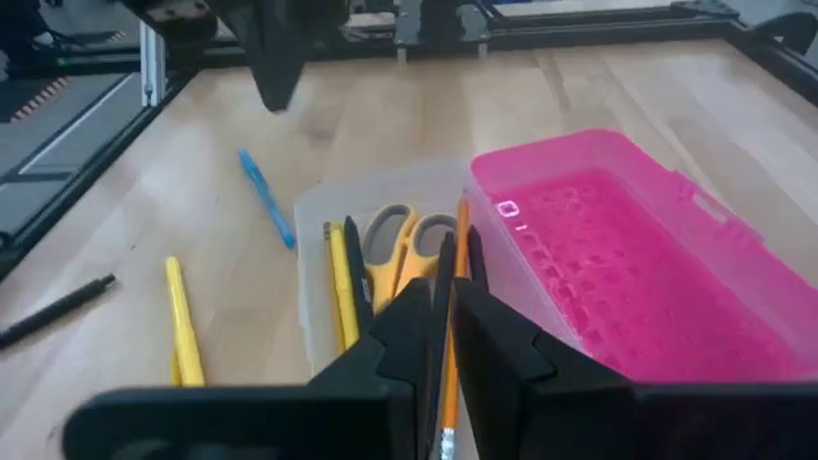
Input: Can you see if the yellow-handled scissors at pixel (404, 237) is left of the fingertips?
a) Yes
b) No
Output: a)
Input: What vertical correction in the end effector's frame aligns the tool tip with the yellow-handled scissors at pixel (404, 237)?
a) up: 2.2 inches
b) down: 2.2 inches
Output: b)
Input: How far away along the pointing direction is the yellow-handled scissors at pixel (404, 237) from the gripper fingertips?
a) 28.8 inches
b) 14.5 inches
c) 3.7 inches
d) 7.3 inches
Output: d)
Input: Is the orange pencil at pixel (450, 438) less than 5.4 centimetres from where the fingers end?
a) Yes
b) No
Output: b)
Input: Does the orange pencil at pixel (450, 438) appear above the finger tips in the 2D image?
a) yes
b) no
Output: b)
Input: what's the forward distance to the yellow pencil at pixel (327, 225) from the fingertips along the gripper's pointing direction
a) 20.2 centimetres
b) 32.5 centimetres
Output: a)
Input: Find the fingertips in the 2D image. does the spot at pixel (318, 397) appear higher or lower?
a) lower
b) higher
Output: a)
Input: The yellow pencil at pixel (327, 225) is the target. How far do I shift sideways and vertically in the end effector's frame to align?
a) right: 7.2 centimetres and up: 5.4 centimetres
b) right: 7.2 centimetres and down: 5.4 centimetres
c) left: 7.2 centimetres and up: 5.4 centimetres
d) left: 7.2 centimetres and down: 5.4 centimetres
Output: d)
